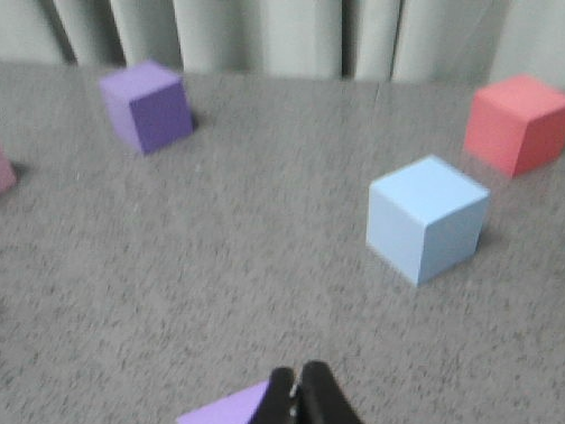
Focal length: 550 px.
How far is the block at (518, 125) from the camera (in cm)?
50.0
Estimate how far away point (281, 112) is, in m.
0.594
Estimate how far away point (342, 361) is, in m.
0.364
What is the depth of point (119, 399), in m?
0.351
